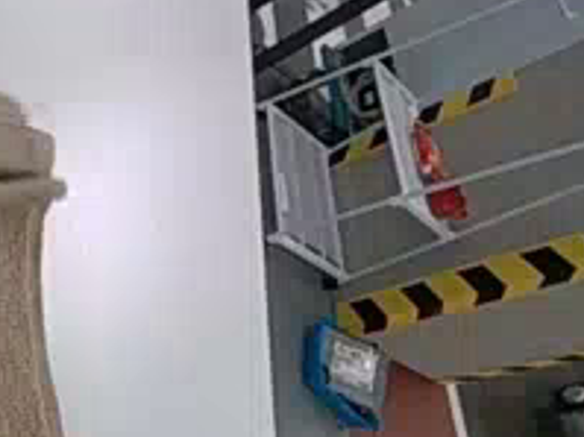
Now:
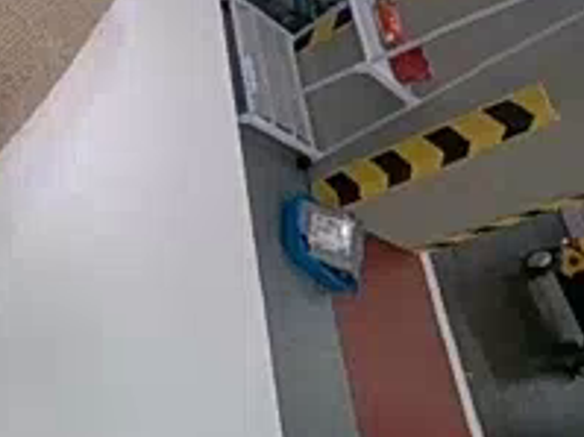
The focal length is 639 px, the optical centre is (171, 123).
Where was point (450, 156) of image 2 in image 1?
[484, 297]
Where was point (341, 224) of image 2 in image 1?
[365, 357]
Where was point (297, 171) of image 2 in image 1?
[323, 292]
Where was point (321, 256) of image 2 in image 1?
[341, 390]
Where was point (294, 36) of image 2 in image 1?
[330, 150]
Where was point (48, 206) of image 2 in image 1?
out of view
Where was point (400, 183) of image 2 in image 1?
[430, 317]
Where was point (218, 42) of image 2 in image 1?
[261, 323]
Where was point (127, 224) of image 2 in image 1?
out of view
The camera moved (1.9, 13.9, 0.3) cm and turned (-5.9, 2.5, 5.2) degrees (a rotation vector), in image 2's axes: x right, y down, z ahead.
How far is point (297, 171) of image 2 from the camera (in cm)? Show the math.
Match in image 1: (323, 292)
Lens distortion: small
Without the rotation = (323, 292) rotated by (5.9, -2.5, -5.2) degrees = (302, 209)
Parallax in y = 209 - 171 = 38 px
Pixels from centre = 209 - 123 = 86 px
Depth = (focal length * move down - pixels from centre * move ahead) / parallax = (639 * 13.9 - 86 * 0.3) / 38 = (8882.1 - 25.8) / 38 = 8856.3 / 38 = 233.1 cm
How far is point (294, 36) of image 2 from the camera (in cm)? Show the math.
Match in image 1: (330, 150)
Lens distortion: small
Without the rotation = (330, 150) rotated by (5.9, -2.5, -5.2) degrees = (300, 71)
Parallax in y = 71 - 36 = 35 px
Pixels from centre = 71 - 123 = -52 px
Depth = (focal length * move down - pixels from centre * move ahead) / parallax = (639 * 13.9 - (-52) * 0.3) / 35 = (8882.1 - (-15.6)) / 35 = 8897.7 / 35 = 254.2 cm
